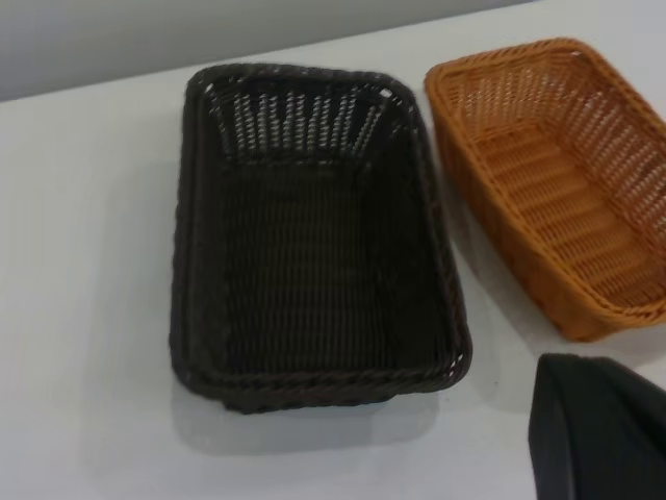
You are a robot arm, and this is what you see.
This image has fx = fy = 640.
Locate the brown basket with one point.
x=557, y=178
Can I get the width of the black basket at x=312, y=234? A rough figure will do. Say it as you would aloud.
Two hundred two millimetres.
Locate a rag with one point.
Not in frame.
